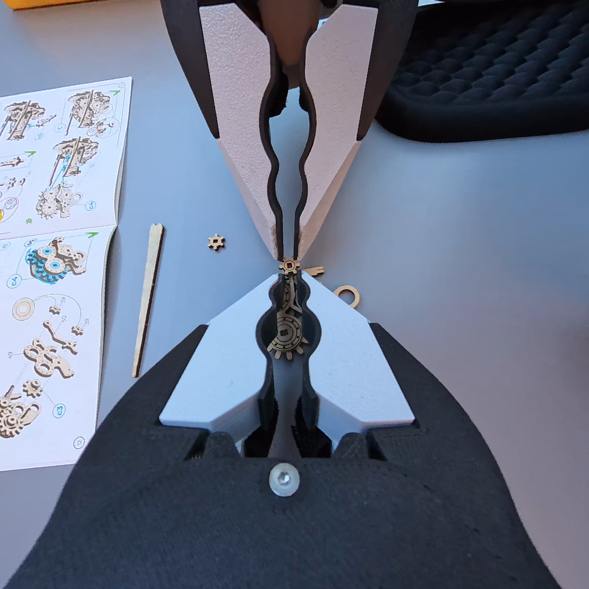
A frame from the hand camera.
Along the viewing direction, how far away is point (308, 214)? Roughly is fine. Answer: 0.13 m.
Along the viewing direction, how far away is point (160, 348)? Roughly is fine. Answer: 0.16 m.
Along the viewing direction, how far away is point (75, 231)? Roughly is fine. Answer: 0.19 m.
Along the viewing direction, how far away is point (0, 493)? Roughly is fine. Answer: 0.14 m.
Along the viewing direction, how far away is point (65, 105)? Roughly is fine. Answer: 0.23 m.
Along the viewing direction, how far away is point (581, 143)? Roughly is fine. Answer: 0.19 m.
